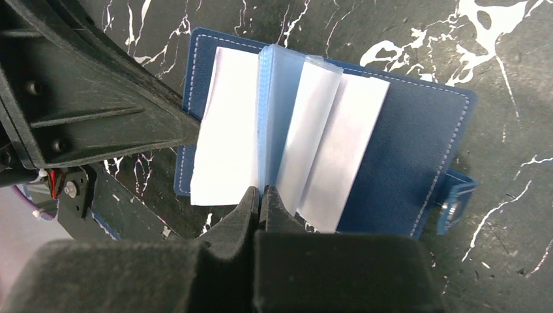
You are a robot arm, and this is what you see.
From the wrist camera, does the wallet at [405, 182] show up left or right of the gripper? right
